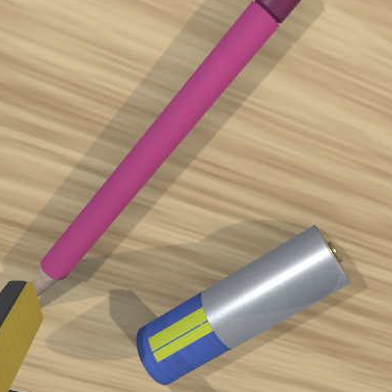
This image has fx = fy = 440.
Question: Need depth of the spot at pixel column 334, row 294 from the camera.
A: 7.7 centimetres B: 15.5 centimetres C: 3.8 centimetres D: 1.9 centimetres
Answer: B: 15.5 centimetres

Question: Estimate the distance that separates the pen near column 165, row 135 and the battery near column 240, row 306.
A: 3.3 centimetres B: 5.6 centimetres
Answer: B: 5.6 centimetres

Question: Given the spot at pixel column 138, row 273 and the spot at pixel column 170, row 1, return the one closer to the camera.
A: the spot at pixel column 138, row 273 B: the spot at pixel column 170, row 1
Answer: B: the spot at pixel column 170, row 1

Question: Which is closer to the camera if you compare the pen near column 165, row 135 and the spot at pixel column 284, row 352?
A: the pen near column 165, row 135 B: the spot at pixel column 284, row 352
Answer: A: the pen near column 165, row 135

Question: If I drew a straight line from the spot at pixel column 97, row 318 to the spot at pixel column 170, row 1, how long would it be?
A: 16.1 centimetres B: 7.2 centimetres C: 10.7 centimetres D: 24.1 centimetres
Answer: C: 10.7 centimetres

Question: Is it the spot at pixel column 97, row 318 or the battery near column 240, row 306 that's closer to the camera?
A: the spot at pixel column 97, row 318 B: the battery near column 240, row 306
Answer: B: the battery near column 240, row 306

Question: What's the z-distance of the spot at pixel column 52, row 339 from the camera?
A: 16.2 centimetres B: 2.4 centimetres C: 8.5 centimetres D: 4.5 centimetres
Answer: A: 16.2 centimetres

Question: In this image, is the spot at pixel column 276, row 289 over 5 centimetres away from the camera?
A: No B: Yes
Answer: B: Yes

